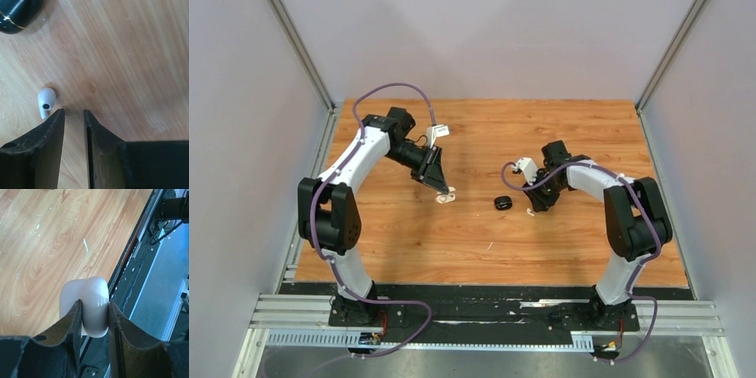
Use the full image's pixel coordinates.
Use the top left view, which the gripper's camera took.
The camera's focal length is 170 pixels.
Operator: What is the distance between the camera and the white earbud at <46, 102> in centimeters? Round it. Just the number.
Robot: 13
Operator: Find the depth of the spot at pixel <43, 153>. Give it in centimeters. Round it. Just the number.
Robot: 7
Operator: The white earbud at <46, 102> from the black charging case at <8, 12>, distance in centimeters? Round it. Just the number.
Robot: 7
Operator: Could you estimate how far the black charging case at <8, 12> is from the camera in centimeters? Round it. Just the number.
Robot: 10
